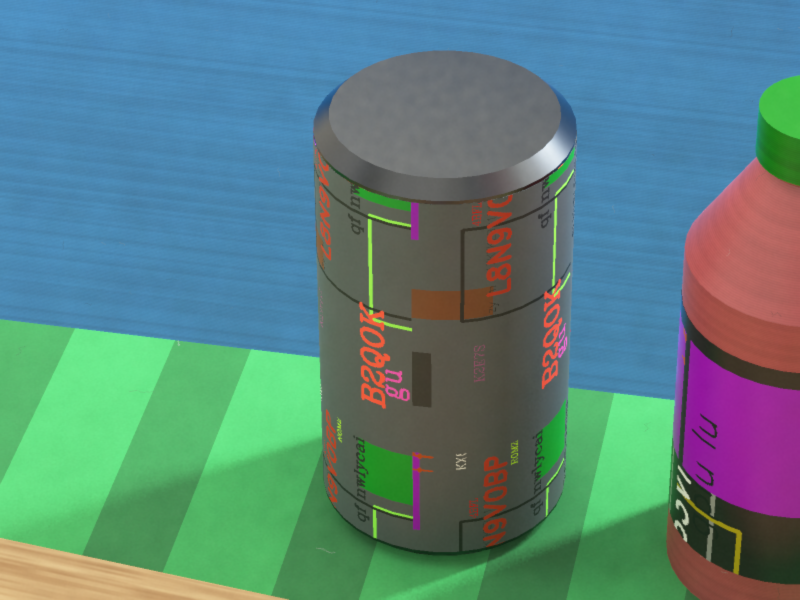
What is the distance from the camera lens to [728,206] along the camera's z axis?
2.346 feet

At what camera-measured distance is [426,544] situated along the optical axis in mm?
775

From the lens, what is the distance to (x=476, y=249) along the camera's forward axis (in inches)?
28.27

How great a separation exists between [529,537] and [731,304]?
111mm

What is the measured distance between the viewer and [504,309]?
0.732m

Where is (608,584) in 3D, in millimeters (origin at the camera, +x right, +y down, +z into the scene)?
(55, 75, 773)

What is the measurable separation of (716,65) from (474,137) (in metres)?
0.362

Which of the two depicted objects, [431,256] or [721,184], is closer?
[431,256]

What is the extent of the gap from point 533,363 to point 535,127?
0.063 meters

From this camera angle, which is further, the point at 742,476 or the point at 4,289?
the point at 4,289

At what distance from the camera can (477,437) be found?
75.4cm

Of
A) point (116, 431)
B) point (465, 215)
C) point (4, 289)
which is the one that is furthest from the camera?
point (4, 289)

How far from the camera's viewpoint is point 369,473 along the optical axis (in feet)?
2.522

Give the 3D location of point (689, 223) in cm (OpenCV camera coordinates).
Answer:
(11.0, -2.9, 111.2)

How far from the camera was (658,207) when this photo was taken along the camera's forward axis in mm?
1111

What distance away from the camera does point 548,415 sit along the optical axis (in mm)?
766

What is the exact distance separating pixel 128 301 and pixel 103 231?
0.035 metres
